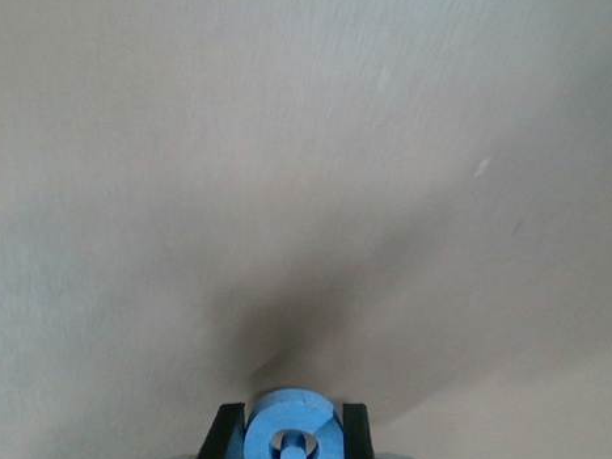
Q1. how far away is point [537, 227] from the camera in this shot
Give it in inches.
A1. The camera is 6.3 inches from point [537, 227].

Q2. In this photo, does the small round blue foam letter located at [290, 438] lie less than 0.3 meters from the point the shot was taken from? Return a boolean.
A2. True

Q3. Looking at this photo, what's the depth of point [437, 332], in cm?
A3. Around 16.5 centimeters.

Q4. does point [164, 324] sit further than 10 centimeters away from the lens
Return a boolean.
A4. True

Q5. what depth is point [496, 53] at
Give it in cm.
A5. Point [496, 53] sits about 15.1 centimeters away.

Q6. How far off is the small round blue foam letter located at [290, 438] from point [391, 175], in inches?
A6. That's roughly 3.3 inches.

